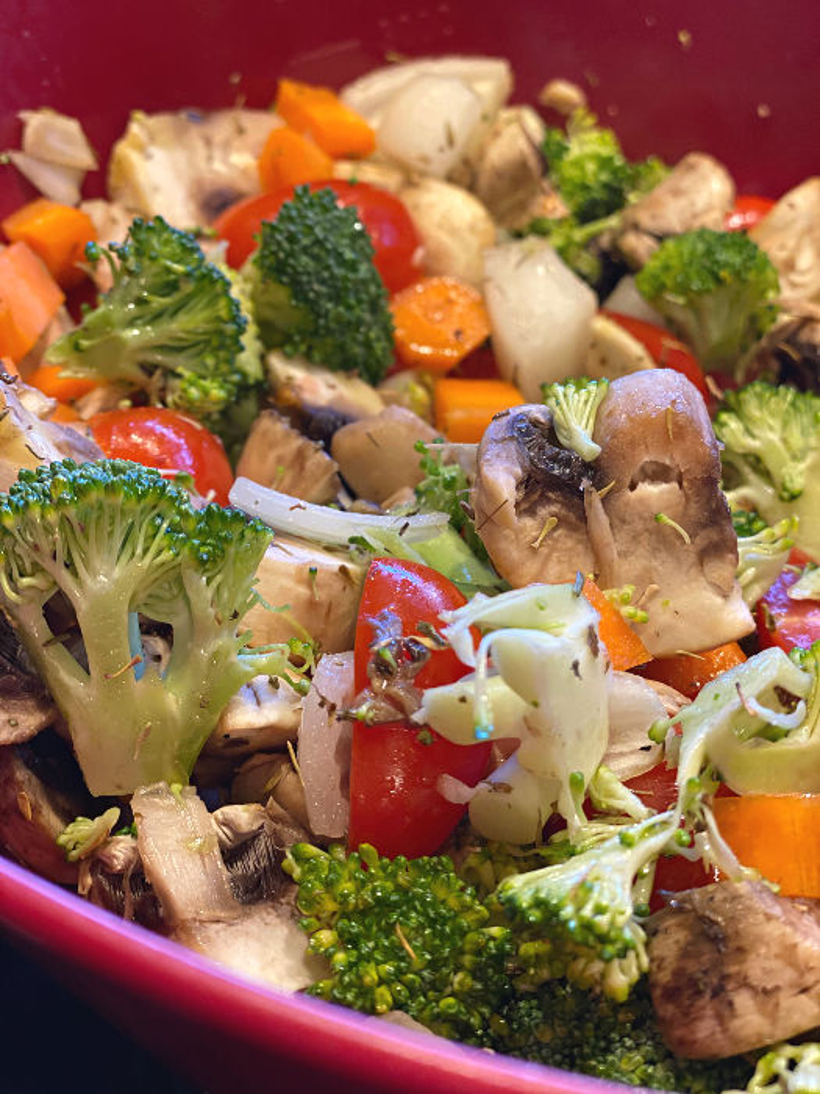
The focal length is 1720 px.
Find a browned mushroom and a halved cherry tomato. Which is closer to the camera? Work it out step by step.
Browned mushroom: at (677, 207), depth ≈ 27.9 cm
Halved cherry tomato: at (405, 746), depth ≈ 18.1 cm
Depths: 18.1 < 27.9
Closer to the camera: halved cherry tomato
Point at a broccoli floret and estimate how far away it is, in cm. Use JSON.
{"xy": [605, 1040], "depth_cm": 17.3}
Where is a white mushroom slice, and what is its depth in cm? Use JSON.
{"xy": [188, 163], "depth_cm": 27.8}
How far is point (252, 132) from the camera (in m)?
0.286
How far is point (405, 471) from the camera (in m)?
0.232
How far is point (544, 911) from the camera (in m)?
0.167
